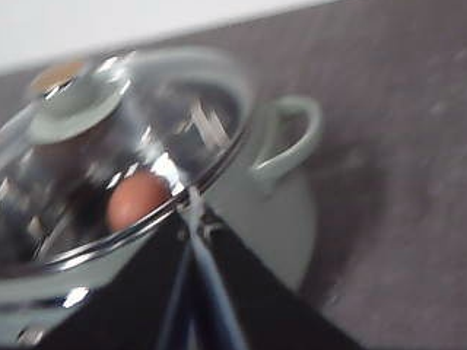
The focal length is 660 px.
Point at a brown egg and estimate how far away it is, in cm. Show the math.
Location: (142, 193)
Edges: (107, 216), (161, 180)
Size in pixels = √((161 - 107)² + (216 - 180)²) = 65 px
Real size ≈ 4.7 cm
Depth = focal length · real size / size in pixels = 660 · 4.7 / 65 = 47.7 cm
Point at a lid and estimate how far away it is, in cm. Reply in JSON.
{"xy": [145, 120], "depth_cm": 52.6}
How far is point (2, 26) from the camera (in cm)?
103.2
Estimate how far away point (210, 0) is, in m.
0.899
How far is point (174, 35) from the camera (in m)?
0.929
